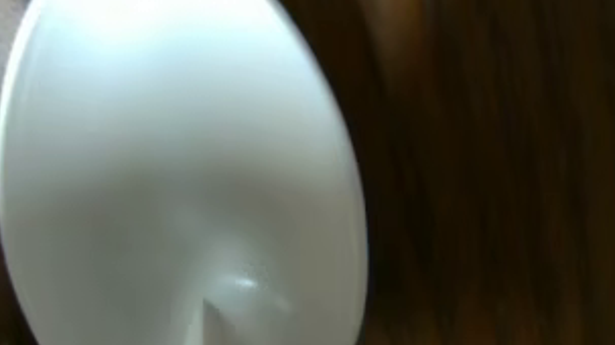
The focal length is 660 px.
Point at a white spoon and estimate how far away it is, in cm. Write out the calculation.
Pixel: (183, 216)
Edge pixels: (19, 294), (363, 225)
Apparent span = sqrt((363 - 19)**2 + (294 - 225)**2) = 351 px
Actual span ~ 3.9 cm
Distance from the camera = focal length * actual span / apparent span = 660 * 3.9 / 351 = 7.3 cm
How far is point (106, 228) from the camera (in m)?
0.07
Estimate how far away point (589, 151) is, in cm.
7.6
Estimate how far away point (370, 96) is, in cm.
7.3
